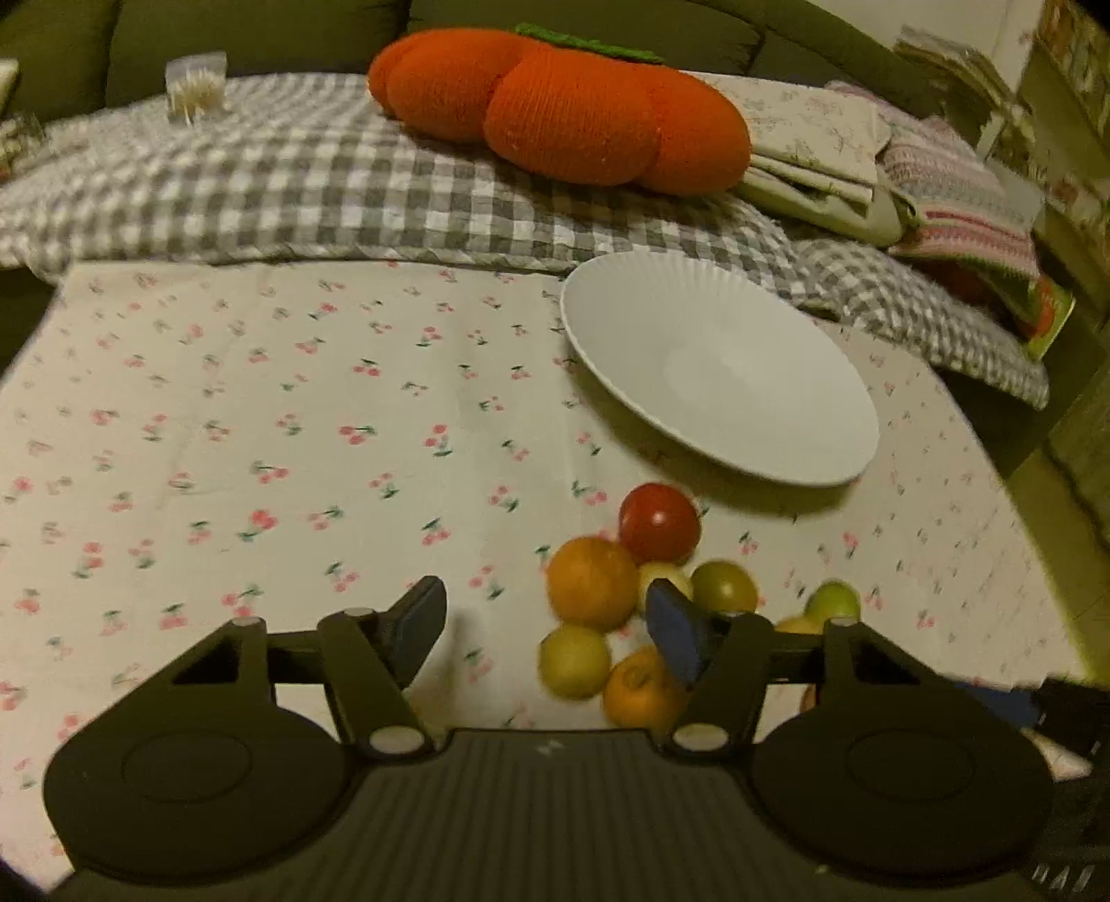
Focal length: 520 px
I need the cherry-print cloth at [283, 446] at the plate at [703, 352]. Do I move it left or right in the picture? Right.
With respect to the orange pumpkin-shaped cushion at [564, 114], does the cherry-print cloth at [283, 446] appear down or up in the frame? Down.
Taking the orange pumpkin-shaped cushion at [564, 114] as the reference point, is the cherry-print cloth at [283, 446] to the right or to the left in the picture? Left.
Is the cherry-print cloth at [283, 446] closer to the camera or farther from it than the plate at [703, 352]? Closer.
